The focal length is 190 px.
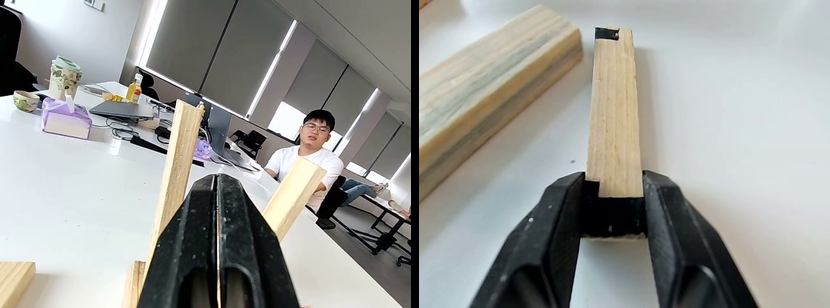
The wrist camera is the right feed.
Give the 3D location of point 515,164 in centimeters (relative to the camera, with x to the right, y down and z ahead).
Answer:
(-6.0, 0.0, 11.4)

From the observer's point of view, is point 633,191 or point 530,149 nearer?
point 633,191

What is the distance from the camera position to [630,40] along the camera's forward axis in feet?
0.48

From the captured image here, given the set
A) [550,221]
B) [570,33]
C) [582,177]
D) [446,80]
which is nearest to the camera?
[550,221]

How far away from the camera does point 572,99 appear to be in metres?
0.14

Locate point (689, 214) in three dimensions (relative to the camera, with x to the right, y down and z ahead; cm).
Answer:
(2.3, 1.6, 6.2)

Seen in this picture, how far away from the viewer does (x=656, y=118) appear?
0.426 feet

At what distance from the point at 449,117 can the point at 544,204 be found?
3.10 inches

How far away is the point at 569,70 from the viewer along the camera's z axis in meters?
0.15

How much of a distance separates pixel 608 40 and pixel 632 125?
0.08 meters

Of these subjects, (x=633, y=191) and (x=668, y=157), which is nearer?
(x=633, y=191)

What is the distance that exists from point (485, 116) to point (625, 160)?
85mm

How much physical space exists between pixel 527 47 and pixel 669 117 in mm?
106

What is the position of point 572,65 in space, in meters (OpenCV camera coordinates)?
(-0.036, -0.078, 0.154)

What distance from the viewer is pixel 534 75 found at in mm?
128

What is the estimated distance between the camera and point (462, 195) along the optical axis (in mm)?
104

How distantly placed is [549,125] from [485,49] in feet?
0.20

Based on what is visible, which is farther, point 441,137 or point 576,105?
point 576,105

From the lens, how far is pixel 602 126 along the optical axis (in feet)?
0.35

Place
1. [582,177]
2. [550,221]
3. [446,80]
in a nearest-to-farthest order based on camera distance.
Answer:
[550,221] < [582,177] < [446,80]

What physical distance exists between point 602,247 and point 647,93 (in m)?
0.11

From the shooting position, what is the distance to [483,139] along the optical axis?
0.384 feet

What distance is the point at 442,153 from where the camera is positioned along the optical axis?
10.0cm
